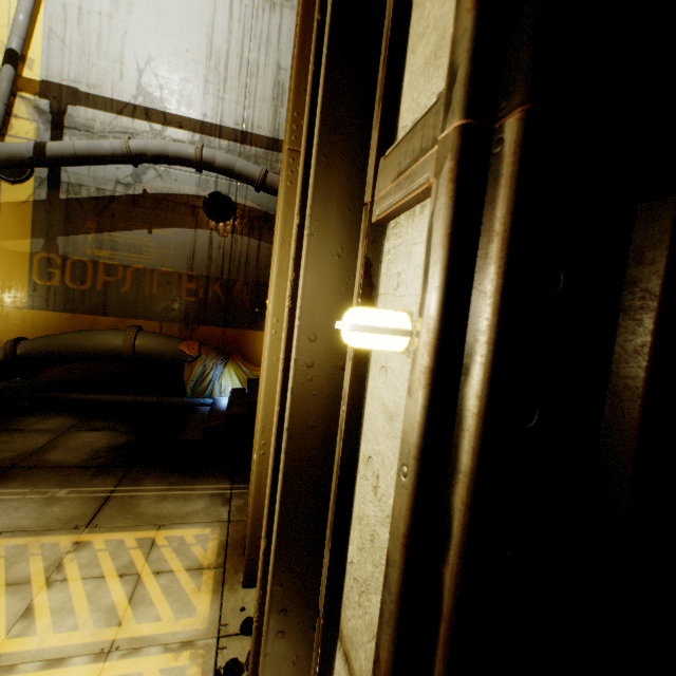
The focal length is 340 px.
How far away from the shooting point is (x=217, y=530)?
3.91 m

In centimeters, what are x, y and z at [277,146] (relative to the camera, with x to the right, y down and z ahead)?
(-172, -541, 955)

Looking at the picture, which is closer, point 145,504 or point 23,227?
point 145,504

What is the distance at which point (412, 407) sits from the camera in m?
0.73

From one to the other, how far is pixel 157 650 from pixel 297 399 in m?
2.68

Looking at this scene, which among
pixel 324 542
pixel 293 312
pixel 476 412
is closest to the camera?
pixel 476 412

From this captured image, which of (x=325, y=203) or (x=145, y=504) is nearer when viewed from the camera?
(x=325, y=203)

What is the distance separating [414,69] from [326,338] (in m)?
0.91

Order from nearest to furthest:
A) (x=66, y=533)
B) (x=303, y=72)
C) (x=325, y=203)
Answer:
(x=325, y=203)
(x=303, y=72)
(x=66, y=533)

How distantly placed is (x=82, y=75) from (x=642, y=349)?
475 inches

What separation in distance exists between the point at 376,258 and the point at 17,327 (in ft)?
35.5

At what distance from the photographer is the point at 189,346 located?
837cm

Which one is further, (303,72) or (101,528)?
(101,528)

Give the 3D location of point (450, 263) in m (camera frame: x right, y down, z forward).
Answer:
(0.22, -0.15, 0.67)

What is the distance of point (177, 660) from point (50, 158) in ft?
30.7

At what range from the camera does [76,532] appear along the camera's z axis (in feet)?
11.9

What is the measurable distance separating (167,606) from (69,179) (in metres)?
9.80

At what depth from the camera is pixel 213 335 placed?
9547 mm

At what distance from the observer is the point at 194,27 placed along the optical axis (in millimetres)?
8781

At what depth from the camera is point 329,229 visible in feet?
4.20

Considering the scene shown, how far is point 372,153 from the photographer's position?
3.80 feet

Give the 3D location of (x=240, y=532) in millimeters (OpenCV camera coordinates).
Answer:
(-1133, 2260, 3920)

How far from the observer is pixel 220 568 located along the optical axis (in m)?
3.35
